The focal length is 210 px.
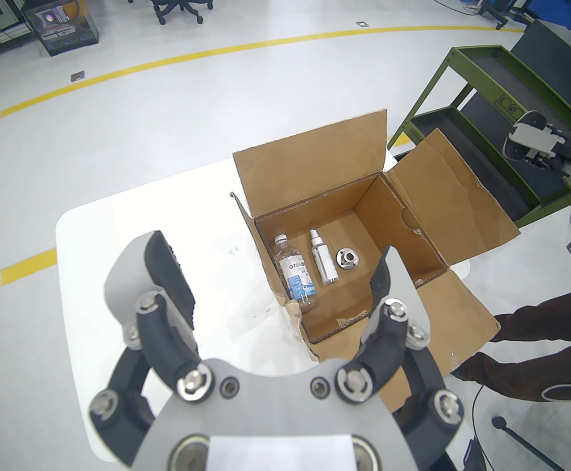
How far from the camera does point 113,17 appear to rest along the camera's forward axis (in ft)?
6.392

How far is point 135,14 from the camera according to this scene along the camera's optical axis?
1980 millimetres

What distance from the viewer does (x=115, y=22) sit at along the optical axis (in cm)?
190.3

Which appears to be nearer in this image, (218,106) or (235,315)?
(235,315)

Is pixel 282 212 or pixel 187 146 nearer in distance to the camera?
pixel 282 212

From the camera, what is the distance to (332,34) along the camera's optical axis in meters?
2.098

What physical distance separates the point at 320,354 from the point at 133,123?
5.996 ft

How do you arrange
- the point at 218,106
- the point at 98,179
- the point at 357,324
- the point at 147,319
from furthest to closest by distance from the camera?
1. the point at 218,106
2. the point at 98,179
3. the point at 357,324
4. the point at 147,319

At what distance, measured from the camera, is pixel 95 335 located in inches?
17.28

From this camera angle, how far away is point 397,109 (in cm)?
172.4

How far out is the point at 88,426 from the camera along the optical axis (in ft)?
1.249

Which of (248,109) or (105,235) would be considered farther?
(248,109)

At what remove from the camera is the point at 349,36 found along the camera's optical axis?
2108mm

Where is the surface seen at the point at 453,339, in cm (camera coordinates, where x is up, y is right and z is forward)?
(-15.8, 27.4, 31.4)

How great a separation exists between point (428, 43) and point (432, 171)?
3.153m

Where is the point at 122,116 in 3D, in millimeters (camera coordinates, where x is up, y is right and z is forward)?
(870, -1100, 1444)

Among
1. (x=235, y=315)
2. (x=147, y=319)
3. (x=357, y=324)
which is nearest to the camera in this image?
(x=147, y=319)

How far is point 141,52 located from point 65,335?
7.358 feet

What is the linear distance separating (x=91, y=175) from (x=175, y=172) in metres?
0.513

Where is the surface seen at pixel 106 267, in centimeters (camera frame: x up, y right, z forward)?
(-7.0, -40.9, 49.2)

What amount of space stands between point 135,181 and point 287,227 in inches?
47.77

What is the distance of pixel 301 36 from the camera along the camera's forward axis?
202.3 cm

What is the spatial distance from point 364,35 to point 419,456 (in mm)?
3224
